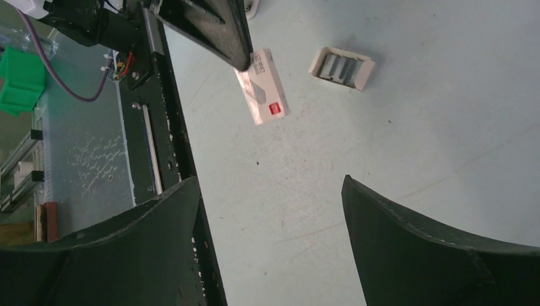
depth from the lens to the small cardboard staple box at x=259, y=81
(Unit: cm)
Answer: 21.1 centimeters
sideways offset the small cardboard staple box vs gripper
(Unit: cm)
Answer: 0.8 centimeters left
